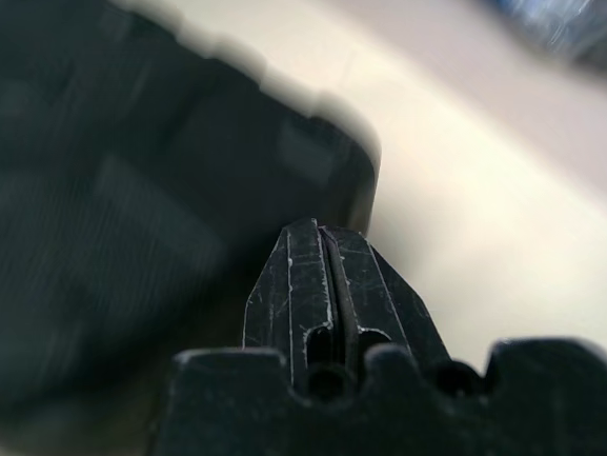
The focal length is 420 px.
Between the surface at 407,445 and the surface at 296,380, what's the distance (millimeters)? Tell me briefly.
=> Straight-line distance, the surface at 407,445 to the surface at 296,380: 20 millimeters.
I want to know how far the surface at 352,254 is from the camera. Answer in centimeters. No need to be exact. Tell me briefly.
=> The distance from the camera to the surface at 352,254 is 8 centimeters.
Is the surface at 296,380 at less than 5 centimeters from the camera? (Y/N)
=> N
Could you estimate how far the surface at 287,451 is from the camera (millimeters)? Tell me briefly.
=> Looking through the camera, the surface at 287,451 is about 49 millimeters away.
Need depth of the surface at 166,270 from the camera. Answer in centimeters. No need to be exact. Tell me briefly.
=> The distance between the lens and the surface at 166,270 is 9 centimeters.
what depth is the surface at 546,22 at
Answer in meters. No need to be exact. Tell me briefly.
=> From the lens, the surface at 546,22 is about 0.24 meters away.
